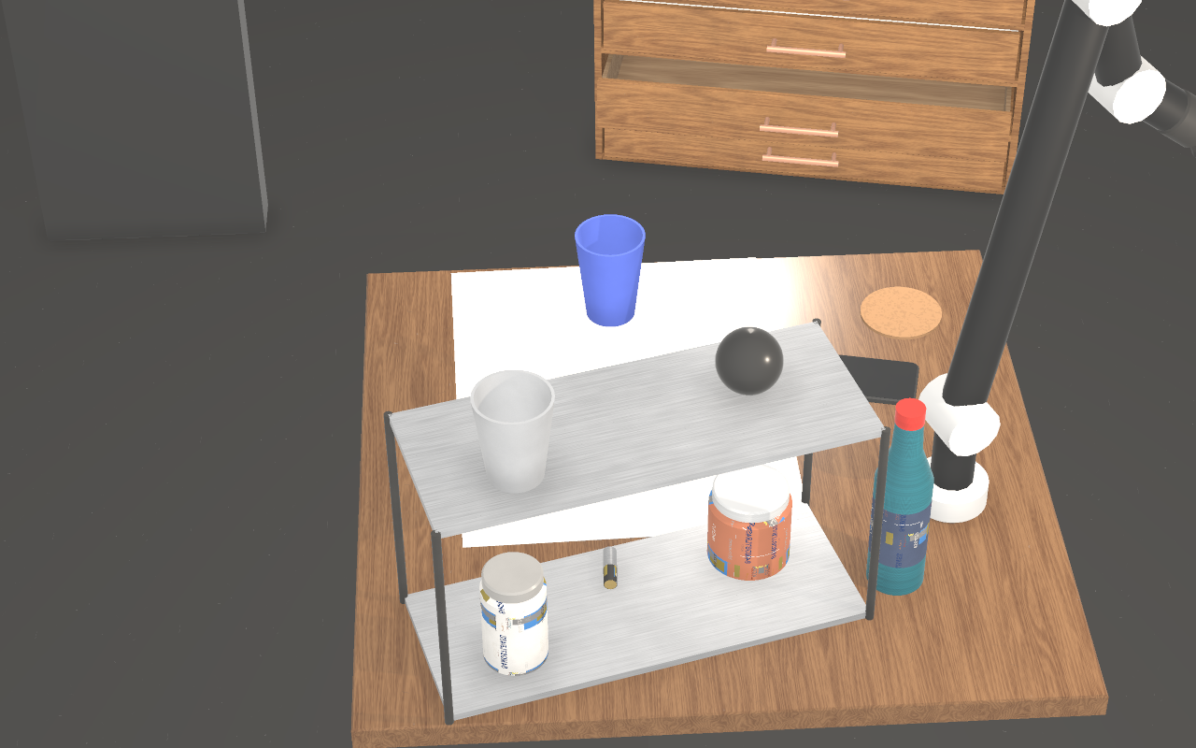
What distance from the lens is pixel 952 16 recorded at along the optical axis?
164.81 inches

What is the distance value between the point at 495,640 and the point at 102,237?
2162 millimetres

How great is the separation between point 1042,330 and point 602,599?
1.809m

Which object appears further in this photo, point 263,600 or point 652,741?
point 263,600

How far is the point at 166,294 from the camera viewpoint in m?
4.214

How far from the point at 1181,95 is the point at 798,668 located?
27.21 inches

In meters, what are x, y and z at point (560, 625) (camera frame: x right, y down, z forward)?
(-0.039, 0.256, 2.471)

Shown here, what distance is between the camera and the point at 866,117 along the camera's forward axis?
4257 mm

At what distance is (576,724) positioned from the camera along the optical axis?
2386 millimetres

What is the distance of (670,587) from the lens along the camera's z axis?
2.510m

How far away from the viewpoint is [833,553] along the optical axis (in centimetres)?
254.8

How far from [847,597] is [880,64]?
1953 mm

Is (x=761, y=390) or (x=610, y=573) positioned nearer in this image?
(x=761, y=390)

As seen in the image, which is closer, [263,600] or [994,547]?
[994,547]

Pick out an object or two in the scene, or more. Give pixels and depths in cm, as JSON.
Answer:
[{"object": "coaster", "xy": [901, 312], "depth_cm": 286.6}, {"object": "bottle", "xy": [904, 504], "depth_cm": 242.8}]

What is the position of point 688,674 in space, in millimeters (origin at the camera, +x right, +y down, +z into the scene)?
(91, 302, 2428)

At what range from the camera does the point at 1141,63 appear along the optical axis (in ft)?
7.802

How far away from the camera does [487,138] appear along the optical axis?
4.571 m
